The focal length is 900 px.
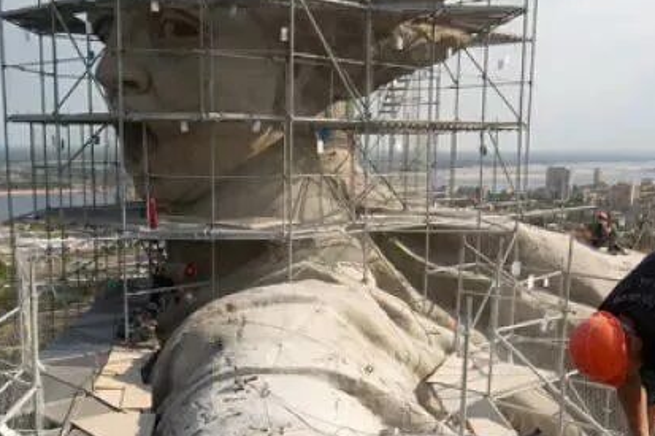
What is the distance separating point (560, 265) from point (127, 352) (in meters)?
9.10

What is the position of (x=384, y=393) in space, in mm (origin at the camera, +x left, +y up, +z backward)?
(-573, -1781, -8976)

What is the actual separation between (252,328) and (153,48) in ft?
22.3

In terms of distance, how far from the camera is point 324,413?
769 centimetres

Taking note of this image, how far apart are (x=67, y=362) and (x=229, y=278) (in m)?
3.51

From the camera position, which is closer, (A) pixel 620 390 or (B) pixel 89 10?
(A) pixel 620 390

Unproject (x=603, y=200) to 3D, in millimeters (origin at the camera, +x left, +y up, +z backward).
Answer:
(-11764, 667, -39234)

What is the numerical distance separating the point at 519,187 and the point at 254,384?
9.30m

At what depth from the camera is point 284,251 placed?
14805mm

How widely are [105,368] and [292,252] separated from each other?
13.0 ft

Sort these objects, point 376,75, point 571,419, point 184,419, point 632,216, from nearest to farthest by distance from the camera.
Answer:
point 184,419 < point 571,419 < point 376,75 < point 632,216

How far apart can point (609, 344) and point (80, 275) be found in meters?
14.4

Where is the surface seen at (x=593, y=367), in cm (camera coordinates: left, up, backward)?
(-115, -65, -391)

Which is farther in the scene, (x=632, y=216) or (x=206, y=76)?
(x=632, y=216)

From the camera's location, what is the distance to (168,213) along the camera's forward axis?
1584 centimetres

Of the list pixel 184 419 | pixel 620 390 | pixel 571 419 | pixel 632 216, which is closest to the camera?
pixel 620 390

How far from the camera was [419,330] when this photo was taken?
14.0 metres

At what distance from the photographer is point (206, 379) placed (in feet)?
27.3

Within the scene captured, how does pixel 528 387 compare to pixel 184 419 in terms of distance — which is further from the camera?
pixel 528 387

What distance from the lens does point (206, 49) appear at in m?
14.1

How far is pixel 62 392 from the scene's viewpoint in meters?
11.0

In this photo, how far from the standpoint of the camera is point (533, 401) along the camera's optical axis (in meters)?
13.1

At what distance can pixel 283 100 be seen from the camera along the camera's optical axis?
15.3m
